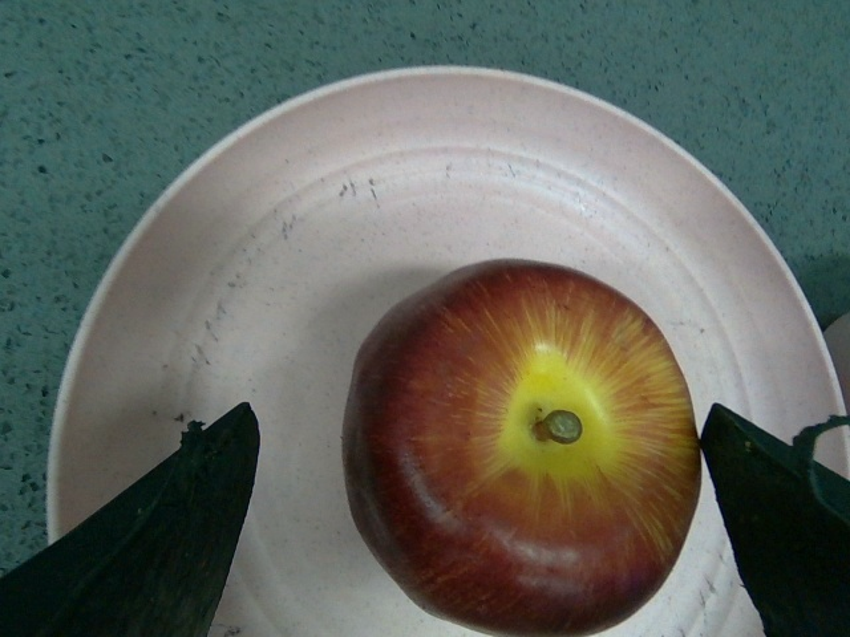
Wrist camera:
1. Tell me the end-effector-frame translation to the plate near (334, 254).
(A) 3.8 centimeters to the left, 0.3 centimeters up, 7.6 centimeters forward
(B) 3.8 centimeters to the right, 0.3 centimeters up, 7.6 centimeters forward
A
2. How far left or right of the fingertips is the apple in cm?
0.7 centimeters to the right
